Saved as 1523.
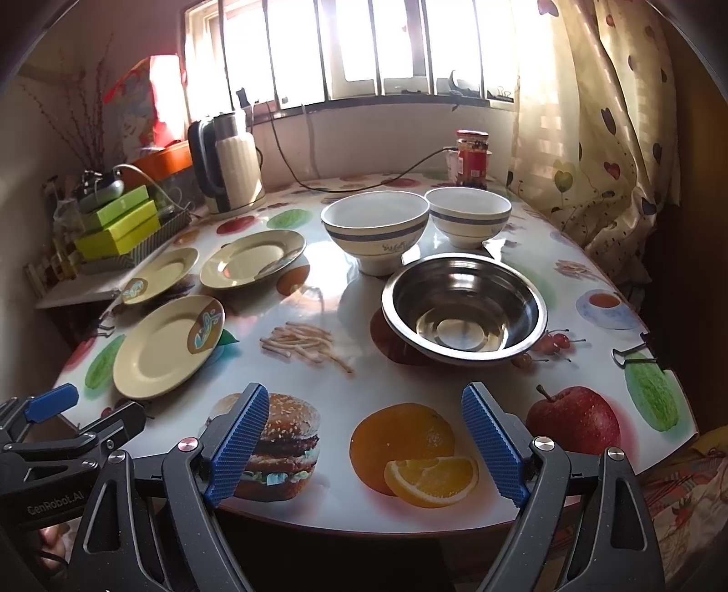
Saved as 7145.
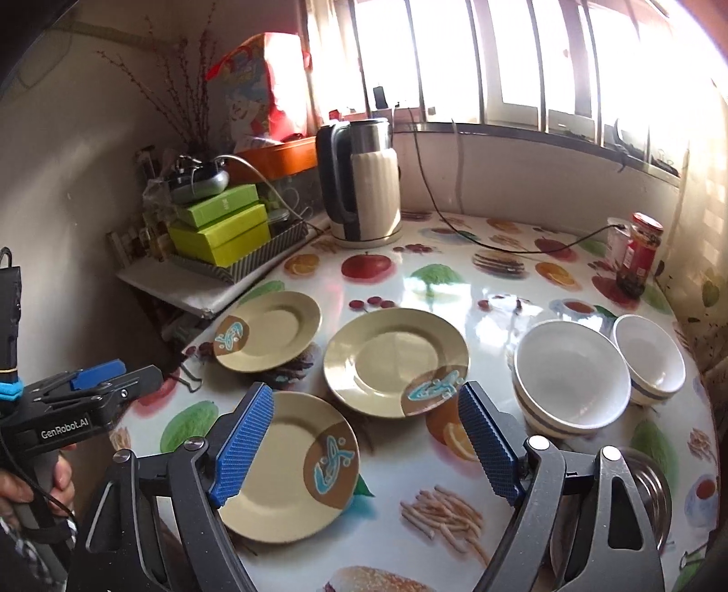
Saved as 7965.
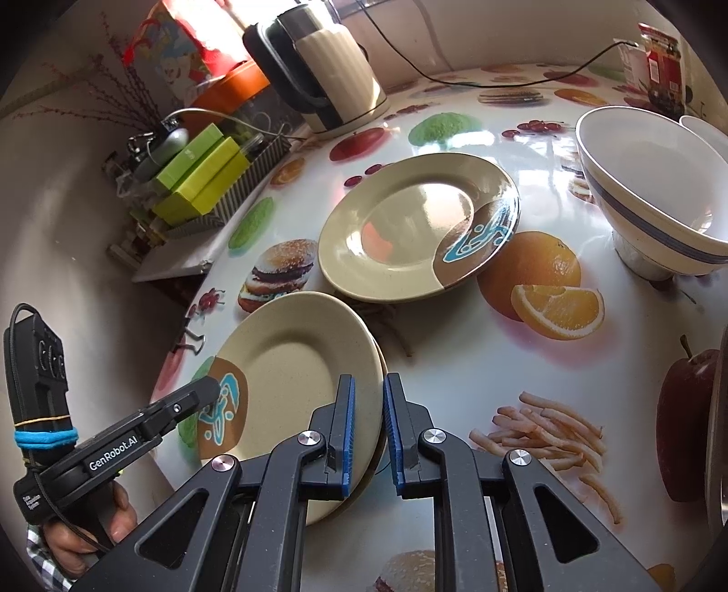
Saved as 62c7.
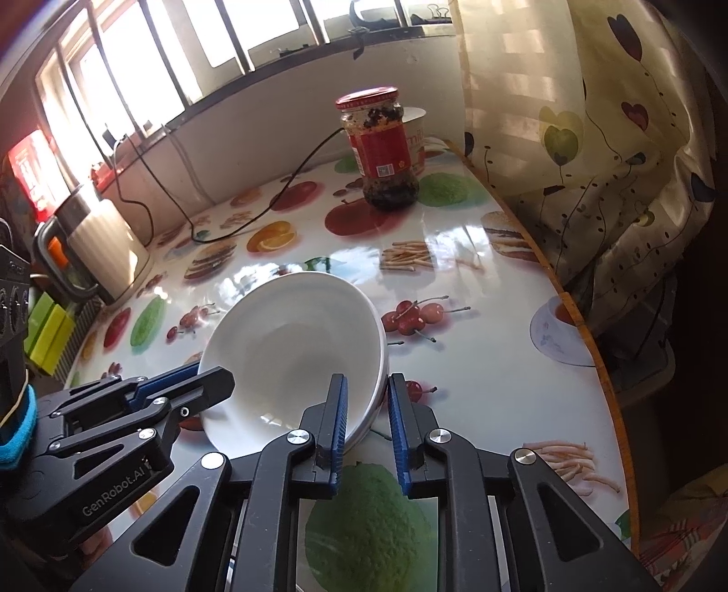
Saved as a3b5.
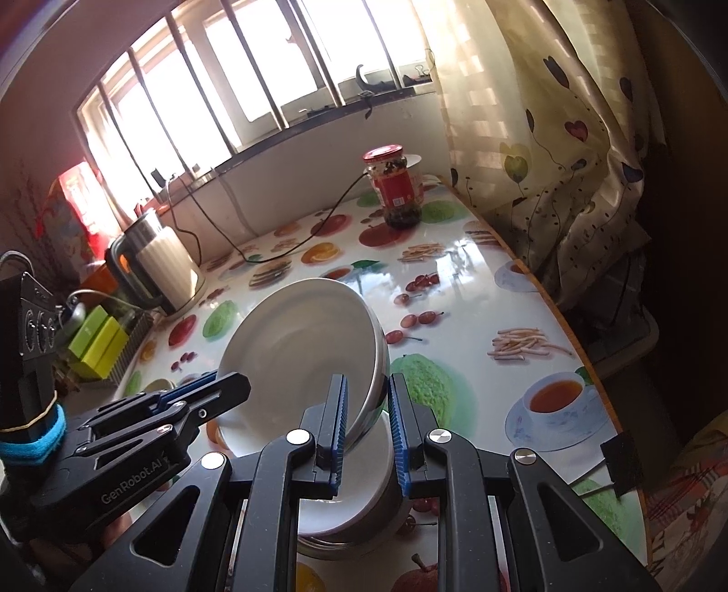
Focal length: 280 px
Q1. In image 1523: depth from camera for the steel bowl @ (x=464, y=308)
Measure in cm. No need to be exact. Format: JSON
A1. {"result_cm": 24}

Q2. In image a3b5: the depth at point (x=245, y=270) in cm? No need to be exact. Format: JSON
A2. {"result_cm": 56}

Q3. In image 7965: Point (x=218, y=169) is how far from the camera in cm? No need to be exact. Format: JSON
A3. {"result_cm": 40}

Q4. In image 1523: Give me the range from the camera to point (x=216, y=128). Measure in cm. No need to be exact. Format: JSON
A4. {"result_cm": 43}

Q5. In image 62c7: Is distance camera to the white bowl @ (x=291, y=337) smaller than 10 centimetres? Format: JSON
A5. {"result": false}

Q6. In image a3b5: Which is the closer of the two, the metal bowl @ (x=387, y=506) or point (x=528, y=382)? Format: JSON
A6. {"result": "metal bowl @ (x=387, y=506)"}

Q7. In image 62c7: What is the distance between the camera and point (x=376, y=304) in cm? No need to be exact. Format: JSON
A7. {"result_cm": 22}

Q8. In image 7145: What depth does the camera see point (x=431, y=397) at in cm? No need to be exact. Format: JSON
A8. {"result_cm": 23}

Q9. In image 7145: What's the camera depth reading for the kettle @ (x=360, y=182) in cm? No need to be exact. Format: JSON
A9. {"result_cm": 44}

